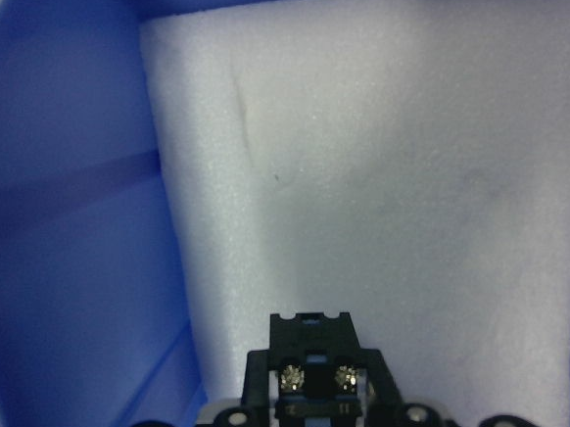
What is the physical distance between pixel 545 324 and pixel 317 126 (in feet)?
0.408

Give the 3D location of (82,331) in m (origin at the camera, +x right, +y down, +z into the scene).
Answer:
(-0.063, 0.037, 0.140)

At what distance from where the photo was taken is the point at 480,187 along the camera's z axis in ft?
0.583

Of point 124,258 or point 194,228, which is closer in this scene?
point 124,258

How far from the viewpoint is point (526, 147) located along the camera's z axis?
17.3 centimetres

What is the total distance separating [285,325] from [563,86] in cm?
13.5

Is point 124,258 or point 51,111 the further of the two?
point 124,258

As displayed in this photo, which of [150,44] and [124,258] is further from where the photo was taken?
[150,44]

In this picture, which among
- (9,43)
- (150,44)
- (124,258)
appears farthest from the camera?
(150,44)

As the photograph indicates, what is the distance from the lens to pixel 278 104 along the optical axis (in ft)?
0.596

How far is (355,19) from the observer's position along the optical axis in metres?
0.176

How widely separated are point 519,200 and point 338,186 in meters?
0.070

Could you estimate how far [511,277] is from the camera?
0.185m

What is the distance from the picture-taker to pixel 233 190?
189 mm

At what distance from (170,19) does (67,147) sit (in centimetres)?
7.6

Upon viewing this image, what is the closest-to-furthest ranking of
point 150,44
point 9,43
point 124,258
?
point 9,43
point 124,258
point 150,44

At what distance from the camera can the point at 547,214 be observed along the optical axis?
178 mm

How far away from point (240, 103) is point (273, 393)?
111 millimetres

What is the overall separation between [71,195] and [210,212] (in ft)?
0.207

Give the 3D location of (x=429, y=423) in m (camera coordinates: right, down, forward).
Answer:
(0.035, 0.051, 0.110)

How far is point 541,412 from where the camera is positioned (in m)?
0.197

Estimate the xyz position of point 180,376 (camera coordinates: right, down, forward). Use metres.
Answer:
(-0.046, 0.071, 0.198)

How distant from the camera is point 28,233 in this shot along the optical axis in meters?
0.121
